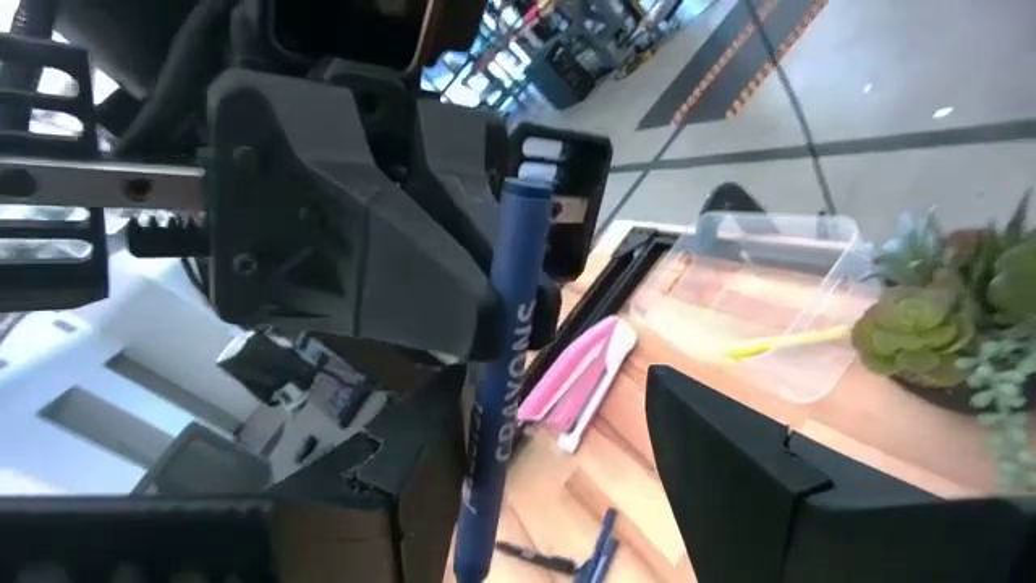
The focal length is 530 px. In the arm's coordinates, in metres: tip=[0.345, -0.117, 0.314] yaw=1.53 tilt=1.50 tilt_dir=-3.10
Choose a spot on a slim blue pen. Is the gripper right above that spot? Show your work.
Slim blue pen: at (512, 324)
Where the gripper would land: (563, 384)
Gap right in the picture ≈ 0.009 m (measured parallel to the ground, though from here the point appears left of the landing spot)
Gap up in the picture ≈ -0.013 m (measured parallel to the ground, though from here the point appears above the landing spot)
Picture right, in the arm's axes = (cos(yaw), sin(yaw)) = (cos(1.53), sin(1.53)) = (0.041, 0.999)
Picture up, in the arm's axes = (-sin(yaw), cos(yaw)) = (-0.999, 0.041)
Move = gap right · picture right + gap up · picture up = 0.009 · (0.041, 0.999) + (-0.013) · (-0.999, 0.041) = (0.013, 0.008) m
Target = tip + move = (0.345, -0.117) + (0.013, 0.008) = (0.358, -0.109) m
Distance to move = √(0.013² + 0.008²) = 0.015 m
Lined up (within 0.02 m)? 0.015 < 0.02, so yes
